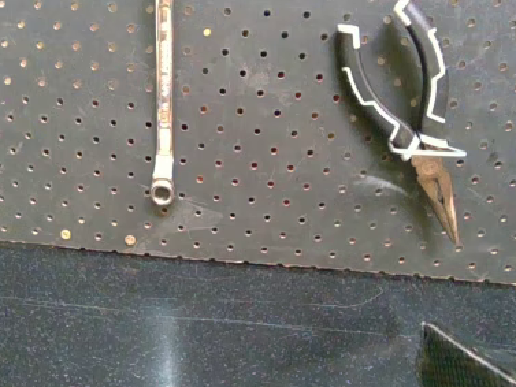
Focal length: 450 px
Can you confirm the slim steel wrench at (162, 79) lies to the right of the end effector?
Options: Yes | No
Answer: No
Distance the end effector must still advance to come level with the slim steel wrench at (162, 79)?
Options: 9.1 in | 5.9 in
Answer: 9.1 in
